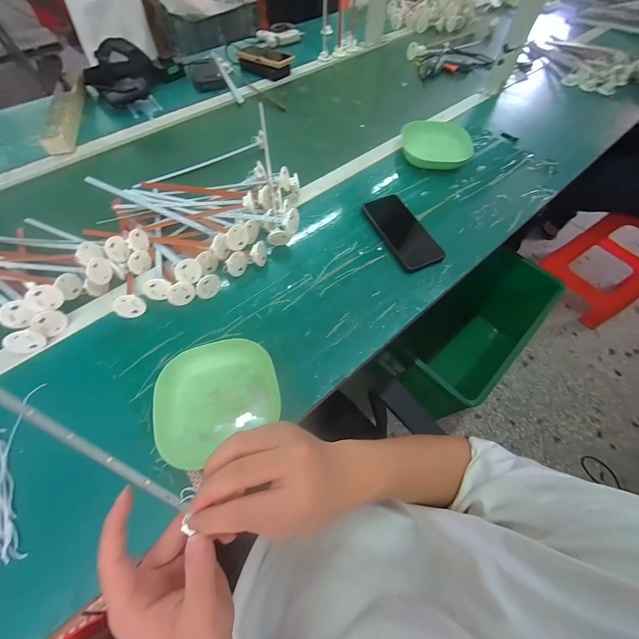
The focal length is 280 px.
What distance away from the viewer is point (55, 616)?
0.301 meters

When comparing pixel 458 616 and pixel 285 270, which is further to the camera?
pixel 285 270

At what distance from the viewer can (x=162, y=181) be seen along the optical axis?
57.3 centimetres

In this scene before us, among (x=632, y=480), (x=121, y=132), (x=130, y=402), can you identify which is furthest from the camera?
(x=632, y=480)

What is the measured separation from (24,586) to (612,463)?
164.7cm

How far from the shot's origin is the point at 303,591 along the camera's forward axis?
0.340 metres

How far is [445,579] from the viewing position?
23.6 cm

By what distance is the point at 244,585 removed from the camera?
0.396 m

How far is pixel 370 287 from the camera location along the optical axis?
17.36 inches

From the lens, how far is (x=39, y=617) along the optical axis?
29.0 centimetres

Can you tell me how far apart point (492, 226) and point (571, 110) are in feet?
1.997

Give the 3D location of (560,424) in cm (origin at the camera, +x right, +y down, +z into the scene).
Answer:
(94.9, 41.3, 108.7)

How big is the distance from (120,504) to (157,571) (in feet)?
0.204

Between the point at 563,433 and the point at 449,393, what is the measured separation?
71.0cm

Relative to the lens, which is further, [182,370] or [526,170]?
[526,170]

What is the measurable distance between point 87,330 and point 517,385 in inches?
55.78

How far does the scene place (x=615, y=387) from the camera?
116.7 centimetres

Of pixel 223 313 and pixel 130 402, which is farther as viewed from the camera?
pixel 223 313

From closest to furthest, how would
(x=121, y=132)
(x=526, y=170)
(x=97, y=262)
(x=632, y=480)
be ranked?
(x=97, y=262)
(x=526, y=170)
(x=121, y=132)
(x=632, y=480)

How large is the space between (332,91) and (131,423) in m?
1.075

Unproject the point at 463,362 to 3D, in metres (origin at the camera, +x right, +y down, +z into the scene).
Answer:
(0.712, 0.214, 1.359)

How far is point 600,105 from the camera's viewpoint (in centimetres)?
77.8

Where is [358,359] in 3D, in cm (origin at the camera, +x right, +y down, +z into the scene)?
(5.5, 5.5, 38.4)
